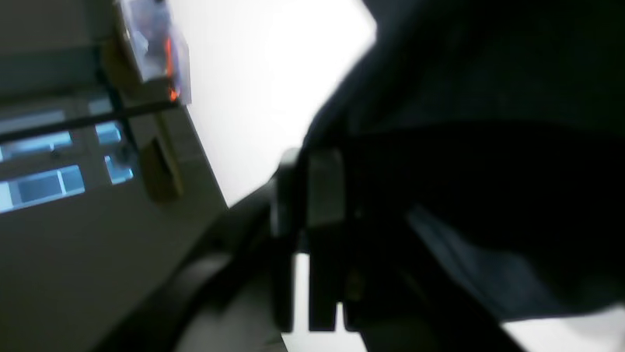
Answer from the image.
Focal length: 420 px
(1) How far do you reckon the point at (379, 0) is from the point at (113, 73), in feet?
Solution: 8.9
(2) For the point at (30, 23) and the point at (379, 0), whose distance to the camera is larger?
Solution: point at (30, 23)
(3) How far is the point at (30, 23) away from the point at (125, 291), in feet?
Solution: 5.6
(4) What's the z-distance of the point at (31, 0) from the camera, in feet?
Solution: 8.5
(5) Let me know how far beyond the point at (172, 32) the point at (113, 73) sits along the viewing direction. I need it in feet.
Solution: 6.2
